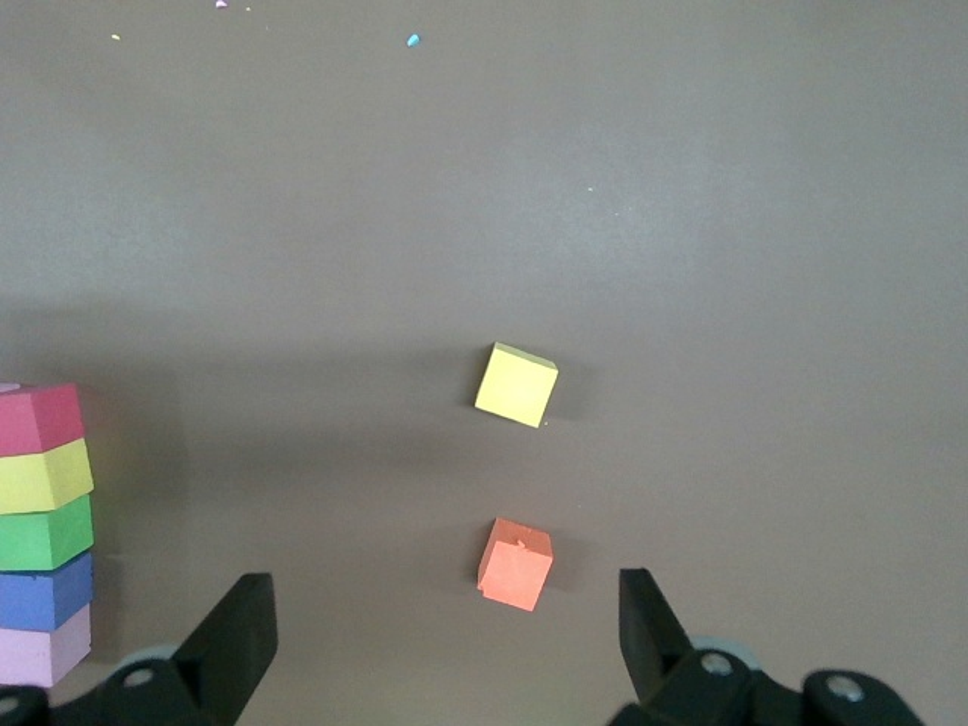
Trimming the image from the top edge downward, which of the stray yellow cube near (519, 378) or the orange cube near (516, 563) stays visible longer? The orange cube
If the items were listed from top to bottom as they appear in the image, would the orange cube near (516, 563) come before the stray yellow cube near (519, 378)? No
